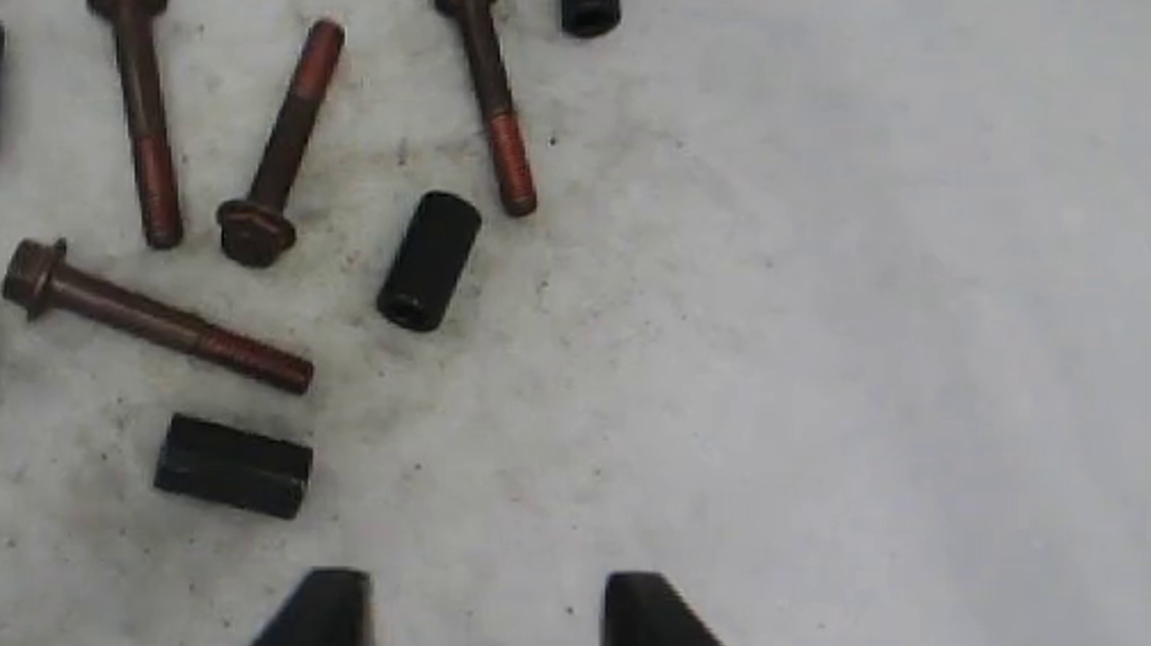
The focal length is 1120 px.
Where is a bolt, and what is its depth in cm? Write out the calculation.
Pixel: (161, 316)
Edges: (7, 267), (274, 345)
Span in the image = sqrt((274 - 7)^2 + (345 - 267)^2) = 278 px
Real span: about 6.4 cm
Depth = focal length * real span / span in the image = 1120 * 6.4 / 278 = 25.8 cm
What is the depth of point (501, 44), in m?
0.332
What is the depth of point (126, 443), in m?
0.264
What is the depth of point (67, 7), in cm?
29.5
